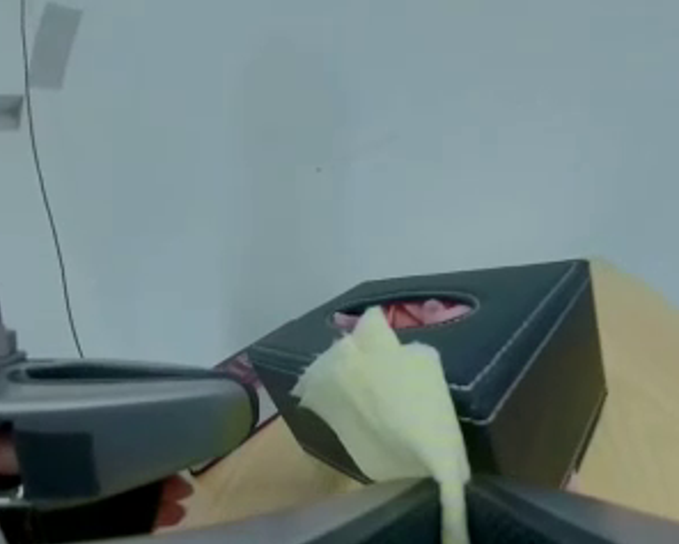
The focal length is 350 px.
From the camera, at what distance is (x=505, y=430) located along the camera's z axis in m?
0.102

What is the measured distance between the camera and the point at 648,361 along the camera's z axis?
176 mm

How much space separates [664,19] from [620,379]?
1.849 ft

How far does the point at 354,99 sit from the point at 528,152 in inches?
11.10

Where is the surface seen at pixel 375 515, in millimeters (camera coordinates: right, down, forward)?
(5, 60, 75)

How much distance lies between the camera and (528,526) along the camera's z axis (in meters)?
0.058

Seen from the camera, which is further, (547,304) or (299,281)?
(299,281)

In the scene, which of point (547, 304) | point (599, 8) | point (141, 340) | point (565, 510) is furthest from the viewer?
point (141, 340)

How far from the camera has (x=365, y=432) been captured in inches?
4.61

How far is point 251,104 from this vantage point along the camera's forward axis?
1.971 ft

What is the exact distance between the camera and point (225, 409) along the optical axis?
112mm

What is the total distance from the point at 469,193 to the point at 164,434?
1.636 ft

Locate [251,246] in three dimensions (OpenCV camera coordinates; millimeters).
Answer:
(-163, -47, 665)

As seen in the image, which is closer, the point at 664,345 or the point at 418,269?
the point at 664,345

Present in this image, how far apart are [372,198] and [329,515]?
51.7cm

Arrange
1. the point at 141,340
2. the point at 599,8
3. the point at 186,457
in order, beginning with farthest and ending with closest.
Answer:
the point at 141,340, the point at 599,8, the point at 186,457

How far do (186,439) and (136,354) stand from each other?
927mm

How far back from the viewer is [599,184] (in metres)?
0.415

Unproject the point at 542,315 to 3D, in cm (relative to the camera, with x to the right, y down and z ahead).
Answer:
(8.4, 1.8, 12.7)

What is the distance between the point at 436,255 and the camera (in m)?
0.539

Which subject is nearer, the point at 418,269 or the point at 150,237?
the point at 418,269

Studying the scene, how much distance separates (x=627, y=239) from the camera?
0.414m

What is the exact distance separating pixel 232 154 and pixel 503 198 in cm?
47.3
